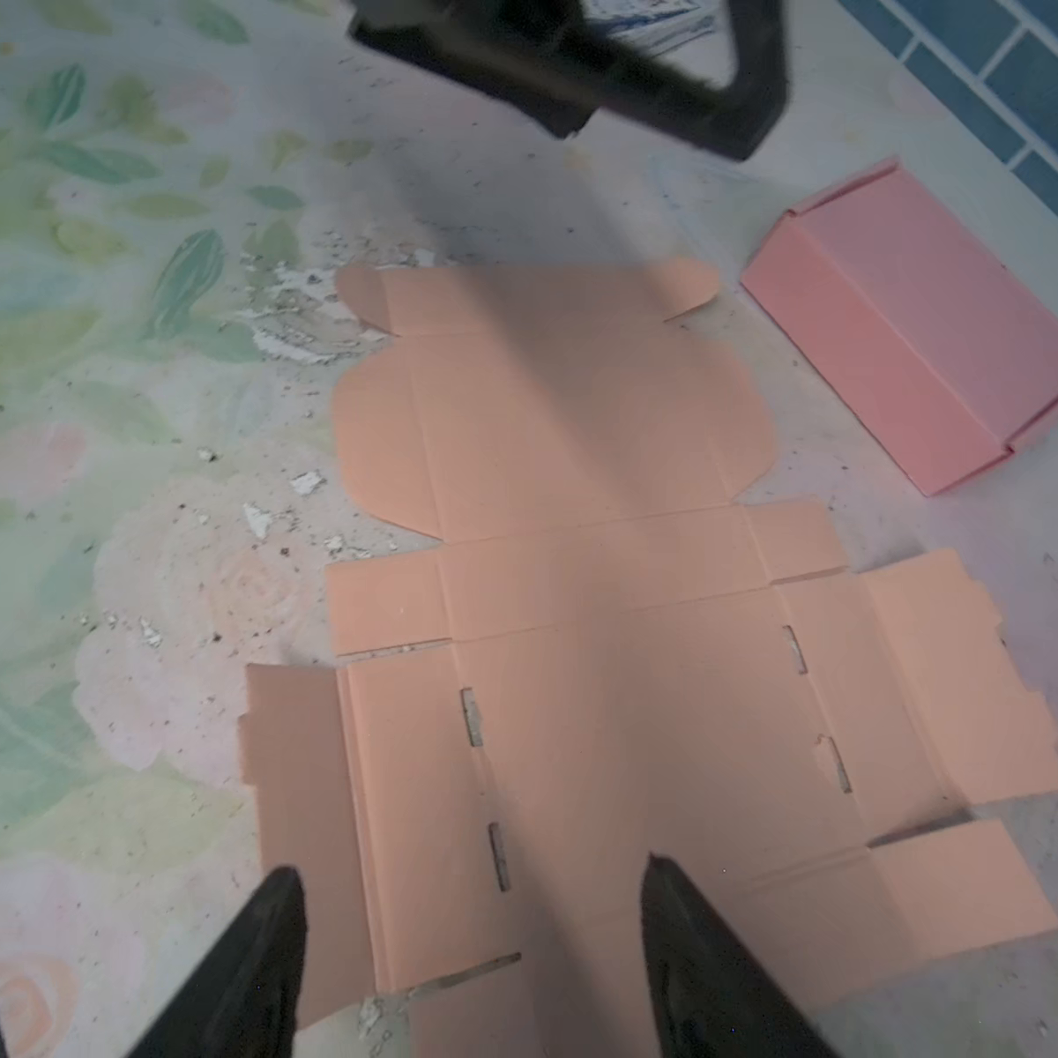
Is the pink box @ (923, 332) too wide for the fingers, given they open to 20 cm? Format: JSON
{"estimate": false}

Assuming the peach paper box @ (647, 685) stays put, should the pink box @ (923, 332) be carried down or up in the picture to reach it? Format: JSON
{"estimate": "down"}

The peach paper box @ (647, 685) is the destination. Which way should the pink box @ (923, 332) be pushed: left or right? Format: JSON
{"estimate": "left"}

